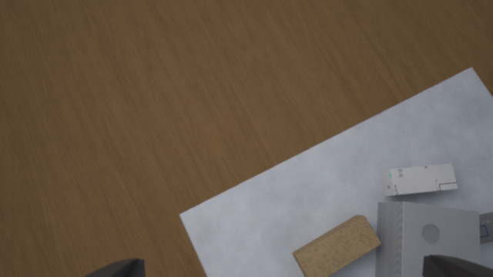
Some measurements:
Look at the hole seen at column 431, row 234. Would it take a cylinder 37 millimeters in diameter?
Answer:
no
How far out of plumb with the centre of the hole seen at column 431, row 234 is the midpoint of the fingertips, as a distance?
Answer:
223 millimeters
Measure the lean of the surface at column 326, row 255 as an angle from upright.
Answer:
90 deg
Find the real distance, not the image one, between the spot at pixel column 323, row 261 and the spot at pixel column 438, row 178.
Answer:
204 millimeters
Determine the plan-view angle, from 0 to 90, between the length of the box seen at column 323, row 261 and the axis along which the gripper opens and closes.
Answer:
28 deg
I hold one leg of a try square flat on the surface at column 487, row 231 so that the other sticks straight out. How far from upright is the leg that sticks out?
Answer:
0 deg
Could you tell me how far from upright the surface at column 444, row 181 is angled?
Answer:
90 deg
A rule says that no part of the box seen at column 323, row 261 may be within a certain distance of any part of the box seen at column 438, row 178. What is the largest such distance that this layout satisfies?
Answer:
54 millimeters
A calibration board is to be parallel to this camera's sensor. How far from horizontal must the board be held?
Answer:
13 deg
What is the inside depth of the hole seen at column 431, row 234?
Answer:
4 millimeters
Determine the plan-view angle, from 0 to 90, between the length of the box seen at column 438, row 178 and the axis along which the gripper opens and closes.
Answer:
5 deg
